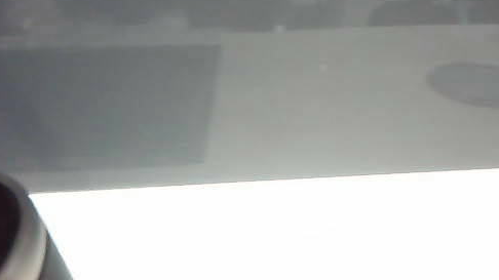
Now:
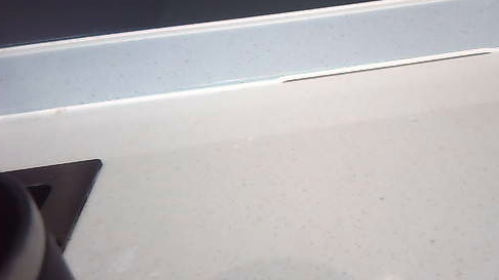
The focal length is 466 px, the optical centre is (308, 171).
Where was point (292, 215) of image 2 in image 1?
out of view
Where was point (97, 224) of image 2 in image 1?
out of view
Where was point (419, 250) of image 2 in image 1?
out of view
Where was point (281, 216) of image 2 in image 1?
out of view
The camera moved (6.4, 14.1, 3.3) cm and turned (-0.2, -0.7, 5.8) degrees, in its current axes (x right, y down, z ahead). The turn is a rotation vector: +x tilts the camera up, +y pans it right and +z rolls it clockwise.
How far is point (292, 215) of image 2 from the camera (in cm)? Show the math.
In image 1: out of view, so can't triangulate
Depth ≈ 26.0 cm
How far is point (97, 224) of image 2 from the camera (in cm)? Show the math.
In image 1: out of view, so can't triangulate
Depth ≈ 26.7 cm
